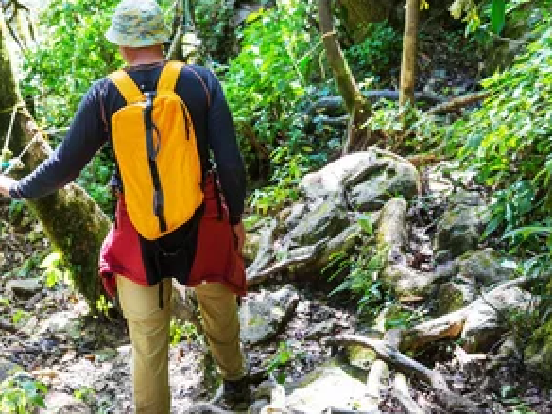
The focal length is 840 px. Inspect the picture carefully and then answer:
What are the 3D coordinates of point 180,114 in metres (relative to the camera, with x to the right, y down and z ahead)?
(-0.43, -0.41, 3.73)

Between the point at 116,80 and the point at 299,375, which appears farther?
the point at 299,375

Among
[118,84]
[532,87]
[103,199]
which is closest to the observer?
[118,84]

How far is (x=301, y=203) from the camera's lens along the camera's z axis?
271 inches

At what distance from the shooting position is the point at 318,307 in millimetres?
5797

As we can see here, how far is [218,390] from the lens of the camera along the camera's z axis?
15.9ft

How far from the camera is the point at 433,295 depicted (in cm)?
505

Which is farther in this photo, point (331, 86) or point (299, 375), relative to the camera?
point (331, 86)

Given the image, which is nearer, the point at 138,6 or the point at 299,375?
the point at 138,6

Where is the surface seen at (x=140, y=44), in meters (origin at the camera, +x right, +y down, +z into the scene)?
(-0.62, -0.75, 3.81)

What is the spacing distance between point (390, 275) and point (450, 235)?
455mm

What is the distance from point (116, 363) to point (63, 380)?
1.44ft

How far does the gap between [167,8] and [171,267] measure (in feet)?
27.6

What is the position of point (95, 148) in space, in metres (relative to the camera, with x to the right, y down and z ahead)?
(-0.85, -0.28, 3.91)

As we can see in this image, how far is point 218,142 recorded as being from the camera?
3938 millimetres

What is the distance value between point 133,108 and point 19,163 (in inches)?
88.8

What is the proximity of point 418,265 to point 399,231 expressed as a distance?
29 centimetres

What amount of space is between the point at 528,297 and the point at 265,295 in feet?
6.54

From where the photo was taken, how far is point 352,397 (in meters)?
4.10

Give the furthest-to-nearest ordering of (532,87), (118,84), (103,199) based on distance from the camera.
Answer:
1. (103,199)
2. (532,87)
3. (118,84)

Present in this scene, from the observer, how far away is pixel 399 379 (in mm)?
4224

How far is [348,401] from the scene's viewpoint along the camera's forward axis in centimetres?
404

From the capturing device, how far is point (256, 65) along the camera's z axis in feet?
29.2
